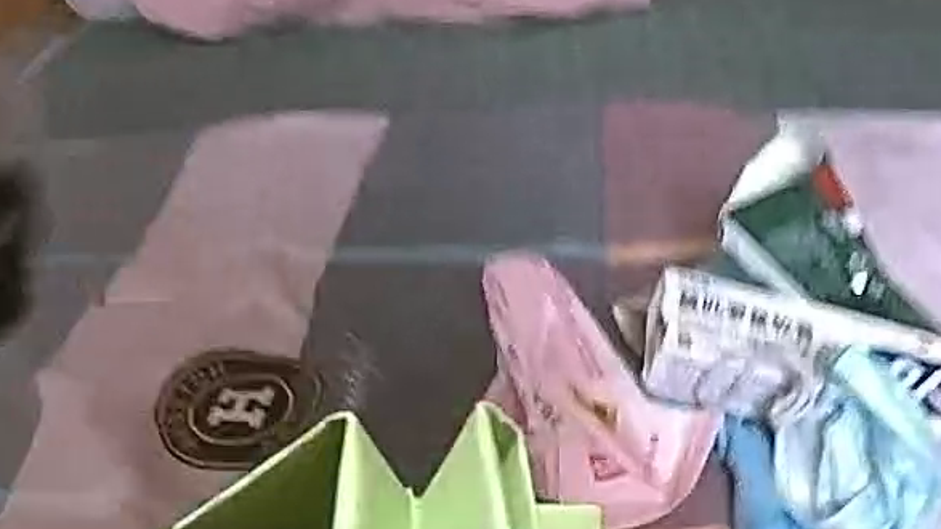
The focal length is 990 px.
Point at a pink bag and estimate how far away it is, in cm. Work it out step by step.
Position in the image: (574, 398)
Edges: (489, 324), (678, 504)
Span in the image = √((678 - 489)² + (504 - 324)²) = 261 px
Physical span ≈ 10.1 cm
Depth = focal length × physical span / span in the image = 990 × 10.1 / 261 = 38.3 cm
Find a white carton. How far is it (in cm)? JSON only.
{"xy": [767, 334], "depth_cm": 38.5}
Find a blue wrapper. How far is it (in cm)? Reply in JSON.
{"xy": [831, 478], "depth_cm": 35.8}
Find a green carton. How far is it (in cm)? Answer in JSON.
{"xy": [815, 238], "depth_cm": 39.3}
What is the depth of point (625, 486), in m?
0.366
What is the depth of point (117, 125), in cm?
70.8
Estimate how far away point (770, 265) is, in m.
0.401
